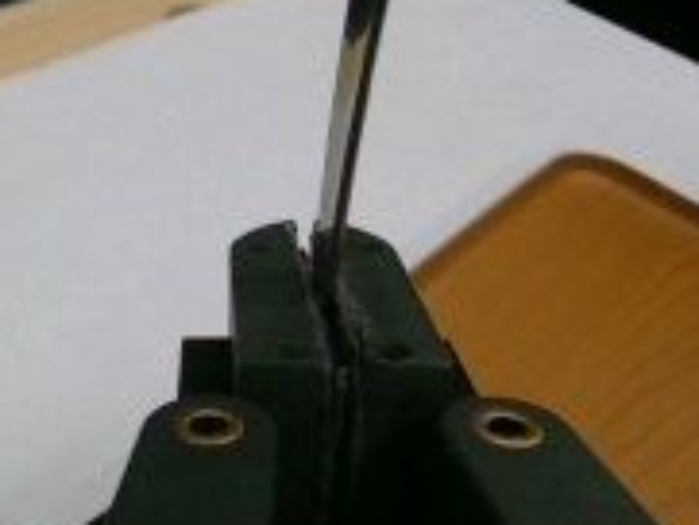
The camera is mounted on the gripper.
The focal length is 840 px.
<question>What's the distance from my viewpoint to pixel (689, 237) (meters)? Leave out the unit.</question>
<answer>0.475</answer>
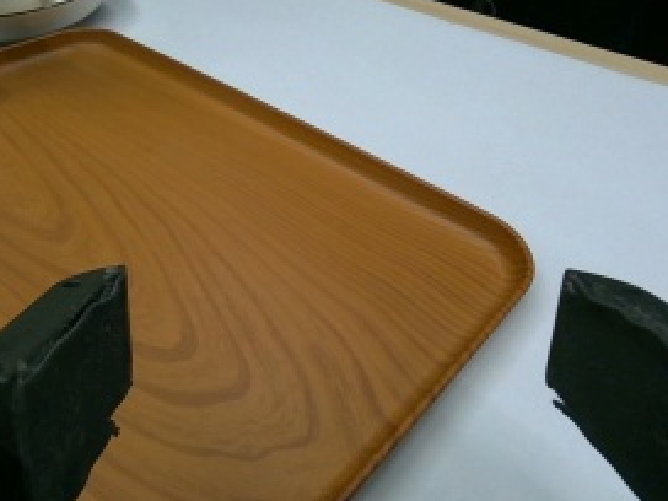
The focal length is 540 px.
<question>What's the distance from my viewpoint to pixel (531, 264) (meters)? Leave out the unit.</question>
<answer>0.237</answer>
